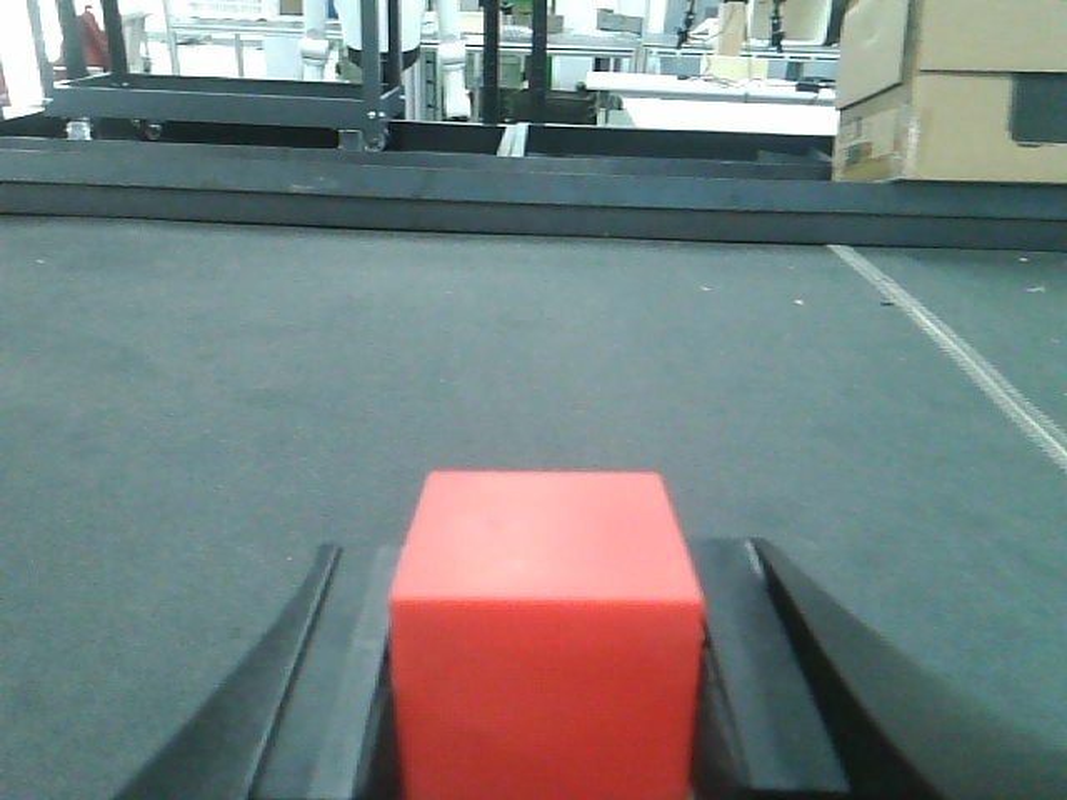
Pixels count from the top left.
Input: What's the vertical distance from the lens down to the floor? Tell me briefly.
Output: The lens's height over the floor is 11.9in.
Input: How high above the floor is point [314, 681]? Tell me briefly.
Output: Relative to the floor, the height of point [314, 681] is 9.3in.
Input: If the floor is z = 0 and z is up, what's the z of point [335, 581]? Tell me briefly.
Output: Measured up from the floor, point [335, 581] is at 9.3in.
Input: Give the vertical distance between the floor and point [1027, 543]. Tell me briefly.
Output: Relative to the floor, the height of point [1027, 543] is 0.0in.
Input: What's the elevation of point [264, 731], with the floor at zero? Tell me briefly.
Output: Measured up from the floor, point [264, 731] is at 9.4in.
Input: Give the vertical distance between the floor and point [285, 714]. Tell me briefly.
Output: Measured up from the floor, point [285, 714] is at 9.3in.
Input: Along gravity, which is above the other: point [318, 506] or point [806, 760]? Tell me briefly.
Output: Of point [318, 506] and point [806, 760], point [806, 760] is higher.
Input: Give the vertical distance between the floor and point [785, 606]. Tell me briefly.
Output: Measured up from the floor, point [785, 606] is at 9.4in.
